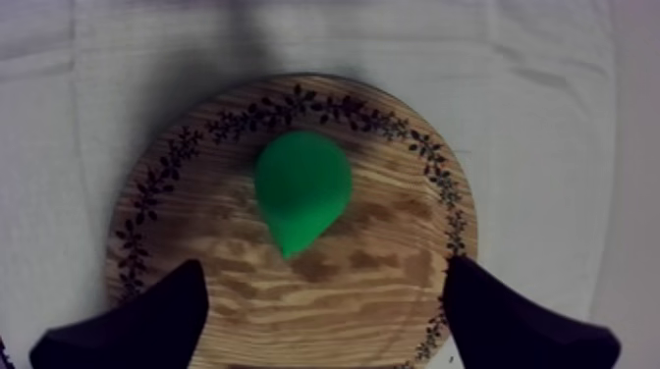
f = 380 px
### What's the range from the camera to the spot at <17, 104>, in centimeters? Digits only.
19.4

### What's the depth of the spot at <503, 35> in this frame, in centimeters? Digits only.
29.8

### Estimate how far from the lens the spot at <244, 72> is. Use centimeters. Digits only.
24.5

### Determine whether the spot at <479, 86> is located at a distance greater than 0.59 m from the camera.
no

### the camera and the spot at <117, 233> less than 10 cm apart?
no

